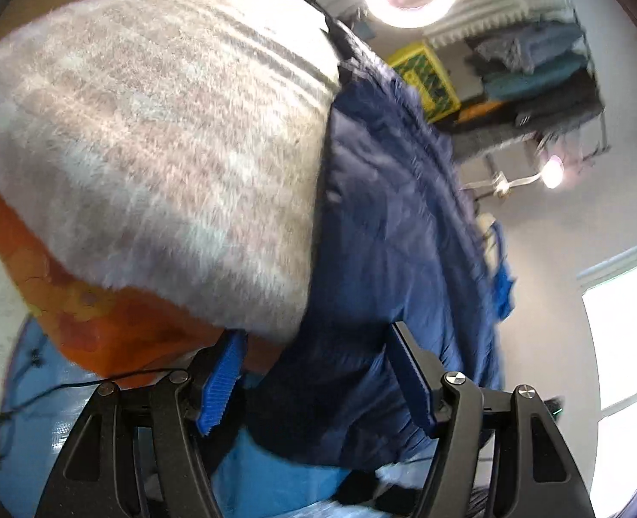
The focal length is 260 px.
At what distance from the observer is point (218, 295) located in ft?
0.274

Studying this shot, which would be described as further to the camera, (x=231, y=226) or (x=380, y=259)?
(x=380, y=259)

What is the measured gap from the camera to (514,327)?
119.6 centimetres

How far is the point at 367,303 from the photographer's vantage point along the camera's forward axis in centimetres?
11.6

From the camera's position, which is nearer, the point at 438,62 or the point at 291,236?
the point at 291,236

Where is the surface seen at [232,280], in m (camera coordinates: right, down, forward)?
(-0.028, 0.007, 0.084)

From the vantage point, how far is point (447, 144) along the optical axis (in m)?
0.634

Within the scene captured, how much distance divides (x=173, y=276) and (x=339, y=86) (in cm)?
22.5

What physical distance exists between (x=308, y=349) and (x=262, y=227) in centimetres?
5.4

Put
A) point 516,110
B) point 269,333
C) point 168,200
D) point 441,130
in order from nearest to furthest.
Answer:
point 168,200, point 269,333, point 516,110, point 441,130

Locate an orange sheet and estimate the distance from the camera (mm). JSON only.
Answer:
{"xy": [99, 325], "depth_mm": 198}

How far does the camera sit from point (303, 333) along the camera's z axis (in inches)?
4.25

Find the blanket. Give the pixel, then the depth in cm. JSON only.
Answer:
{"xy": [150, 135], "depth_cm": 6.7}

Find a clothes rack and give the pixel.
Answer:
[537, 72]

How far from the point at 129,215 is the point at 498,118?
138.2cm

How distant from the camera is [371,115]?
7.98 inches

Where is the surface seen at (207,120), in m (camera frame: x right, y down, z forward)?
(-0.044, -0.056, 0.089)

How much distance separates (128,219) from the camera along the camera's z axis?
2.34 inches

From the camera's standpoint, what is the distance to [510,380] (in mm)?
1025

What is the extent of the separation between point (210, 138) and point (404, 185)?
5.78 inches

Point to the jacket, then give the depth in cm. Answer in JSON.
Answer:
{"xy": [392, 227], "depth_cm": 14.8}
